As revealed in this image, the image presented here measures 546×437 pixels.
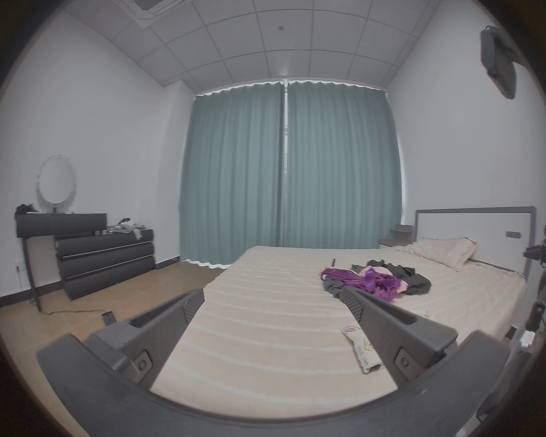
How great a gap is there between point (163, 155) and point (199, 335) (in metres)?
2.195

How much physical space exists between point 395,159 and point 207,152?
2780 mm

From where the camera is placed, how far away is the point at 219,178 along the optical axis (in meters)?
1.973

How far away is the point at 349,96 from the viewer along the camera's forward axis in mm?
1697

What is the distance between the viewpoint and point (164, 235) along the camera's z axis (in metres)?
1.797

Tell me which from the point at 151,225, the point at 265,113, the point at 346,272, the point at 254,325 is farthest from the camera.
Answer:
the point at 265,113

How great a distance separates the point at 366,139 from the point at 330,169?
0.760 m

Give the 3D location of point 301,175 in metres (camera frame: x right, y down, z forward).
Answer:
(0.379, -0.551, 1.824)

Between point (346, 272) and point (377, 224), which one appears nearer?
point (346, 272)

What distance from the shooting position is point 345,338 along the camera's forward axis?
0.327 m

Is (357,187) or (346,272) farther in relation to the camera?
(357,187)

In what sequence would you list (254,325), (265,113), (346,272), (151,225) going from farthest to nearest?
1. (265,113)
2. (151,225)
3. (346,272)
4. (254,325)

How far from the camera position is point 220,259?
2049mm

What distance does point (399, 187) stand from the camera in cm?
167.6

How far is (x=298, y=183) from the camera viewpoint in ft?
6.010

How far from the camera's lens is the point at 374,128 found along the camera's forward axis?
1668 mm

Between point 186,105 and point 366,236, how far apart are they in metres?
3.403

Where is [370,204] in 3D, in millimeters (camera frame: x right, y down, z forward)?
(1319, -192, 1739)

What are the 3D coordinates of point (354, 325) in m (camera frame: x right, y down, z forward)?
(0.267, 0.347, 0.373)

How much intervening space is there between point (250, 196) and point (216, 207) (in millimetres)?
513

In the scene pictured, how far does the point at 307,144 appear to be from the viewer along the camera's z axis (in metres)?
1.802

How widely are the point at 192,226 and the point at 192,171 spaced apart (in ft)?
2.766

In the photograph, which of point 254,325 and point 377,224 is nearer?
point 254,325
